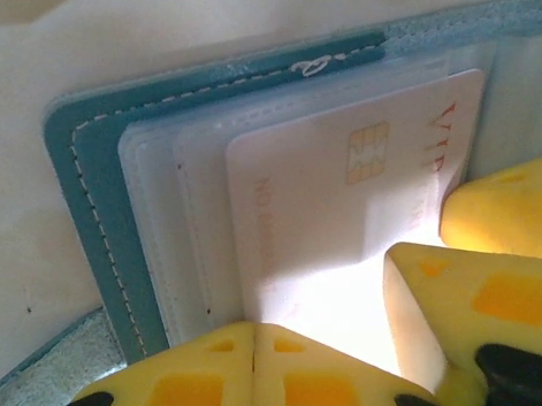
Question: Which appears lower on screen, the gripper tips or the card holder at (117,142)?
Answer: the gripper tips

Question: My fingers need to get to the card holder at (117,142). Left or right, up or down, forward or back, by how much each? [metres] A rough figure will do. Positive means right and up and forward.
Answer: -0.02, 0.05, -0.01

